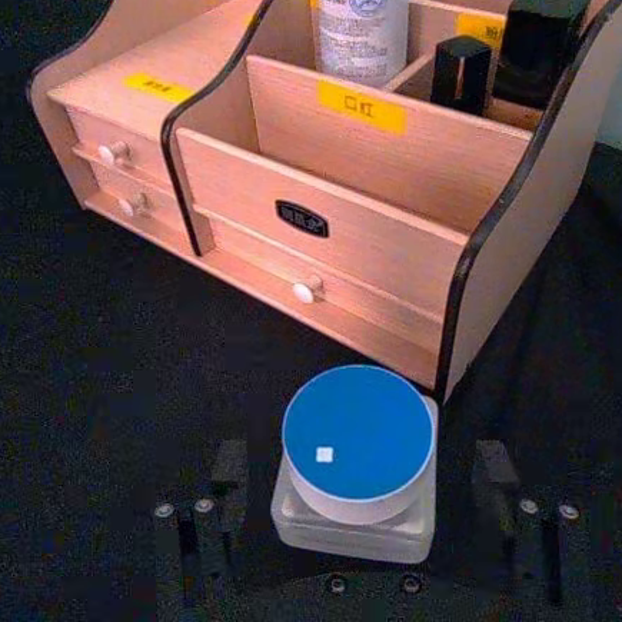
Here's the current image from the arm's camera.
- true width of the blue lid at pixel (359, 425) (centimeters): 5.2
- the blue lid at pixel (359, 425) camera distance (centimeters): 19.8
